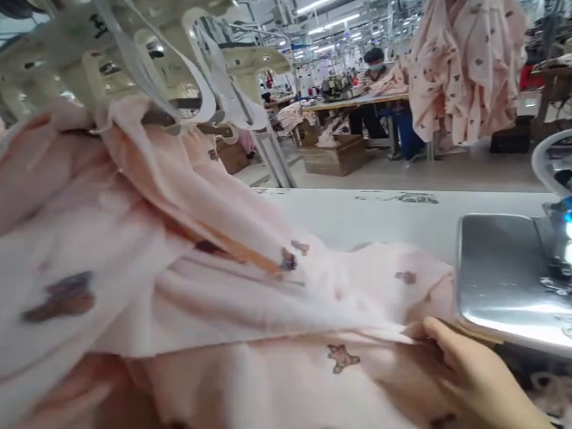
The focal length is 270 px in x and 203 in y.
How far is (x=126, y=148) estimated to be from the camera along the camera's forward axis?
8.39 inches

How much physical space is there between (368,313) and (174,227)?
0.284 m

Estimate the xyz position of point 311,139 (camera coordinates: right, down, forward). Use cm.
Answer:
(27.0, -107.9, 282.6)

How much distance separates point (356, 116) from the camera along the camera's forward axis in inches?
102.89

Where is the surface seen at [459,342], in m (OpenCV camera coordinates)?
(0.152, 0.148, 0.254)

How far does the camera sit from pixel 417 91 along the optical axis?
151.8 cm

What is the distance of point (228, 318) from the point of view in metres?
0.241

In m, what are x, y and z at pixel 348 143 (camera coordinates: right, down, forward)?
(0.557, -0.852, 2.365)

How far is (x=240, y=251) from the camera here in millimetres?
274

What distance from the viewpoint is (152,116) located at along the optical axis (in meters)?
0.240

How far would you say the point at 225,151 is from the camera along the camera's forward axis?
251.5 cm

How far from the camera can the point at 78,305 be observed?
0.163m

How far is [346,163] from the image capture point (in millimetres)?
2348
